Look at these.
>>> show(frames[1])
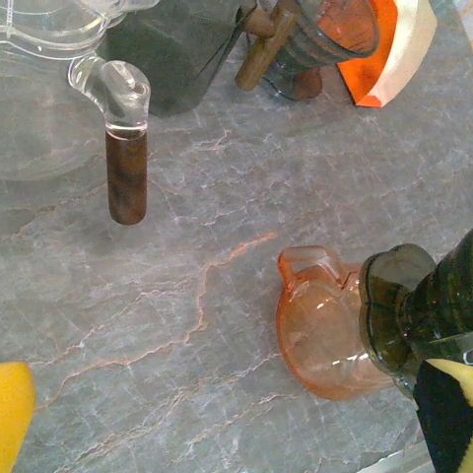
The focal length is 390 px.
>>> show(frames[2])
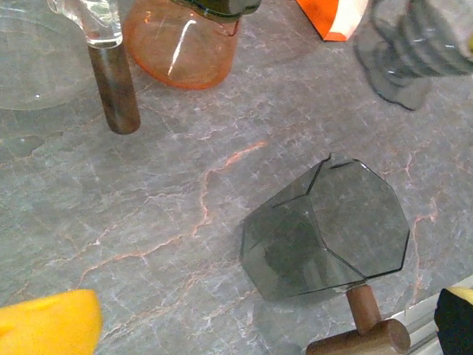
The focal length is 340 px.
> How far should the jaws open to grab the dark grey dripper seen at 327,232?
7.4 centimeters
